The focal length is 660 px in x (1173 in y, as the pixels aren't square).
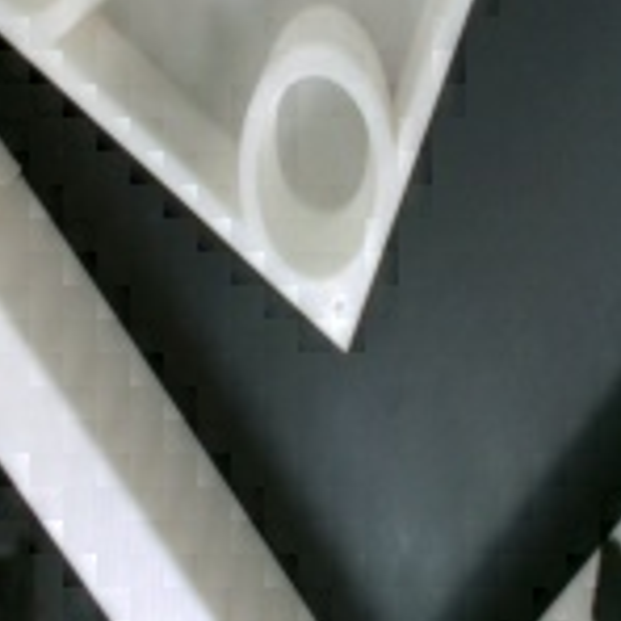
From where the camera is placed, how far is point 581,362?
173mm

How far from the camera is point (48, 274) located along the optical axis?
165mm

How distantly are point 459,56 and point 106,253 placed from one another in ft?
0.314

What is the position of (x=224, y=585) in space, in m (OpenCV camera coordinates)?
(-0.022, 0.039, 0.168)

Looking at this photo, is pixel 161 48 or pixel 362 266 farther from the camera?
pixel 161 48

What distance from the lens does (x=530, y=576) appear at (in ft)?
0.619

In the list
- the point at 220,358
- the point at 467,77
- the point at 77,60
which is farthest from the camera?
the point at 220,358

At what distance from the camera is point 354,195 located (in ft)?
0.541

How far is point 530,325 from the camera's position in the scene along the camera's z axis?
0.564ft

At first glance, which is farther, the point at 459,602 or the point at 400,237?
the point at 459,602

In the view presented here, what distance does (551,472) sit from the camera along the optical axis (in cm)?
18.1

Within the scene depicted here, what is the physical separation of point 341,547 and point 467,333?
5.0 centimetres

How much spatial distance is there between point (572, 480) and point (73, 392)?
12.8cm

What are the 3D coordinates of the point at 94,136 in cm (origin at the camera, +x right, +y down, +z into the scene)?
(-5.6, -2.6, 16.9)

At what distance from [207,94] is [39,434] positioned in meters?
0.061

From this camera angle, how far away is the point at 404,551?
0.190 m

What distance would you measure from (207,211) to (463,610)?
10.2 centimetres

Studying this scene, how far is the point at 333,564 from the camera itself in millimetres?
192

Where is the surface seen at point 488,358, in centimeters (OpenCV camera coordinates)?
(4.6, 0.7, 17.5)

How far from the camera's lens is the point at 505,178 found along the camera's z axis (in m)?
0.164

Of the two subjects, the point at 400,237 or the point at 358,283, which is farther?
the point at 400,237

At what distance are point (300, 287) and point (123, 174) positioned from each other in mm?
58

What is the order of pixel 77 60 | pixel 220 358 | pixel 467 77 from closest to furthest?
1. pixel 77 60
2. pixel 467 77
3. pixel 220 358
